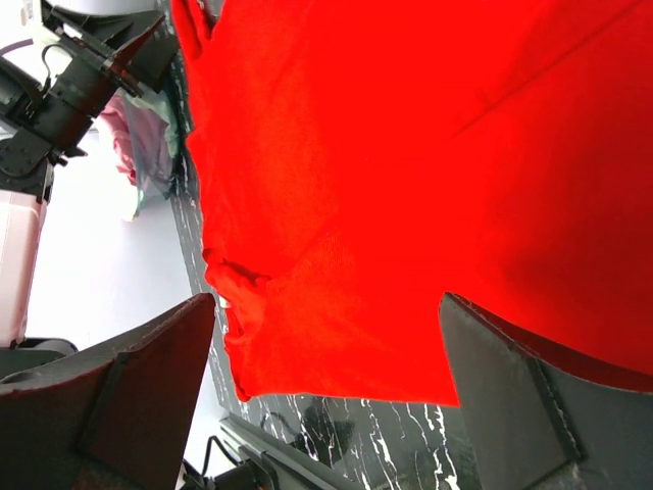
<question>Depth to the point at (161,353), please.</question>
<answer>10.2 cm</answer>
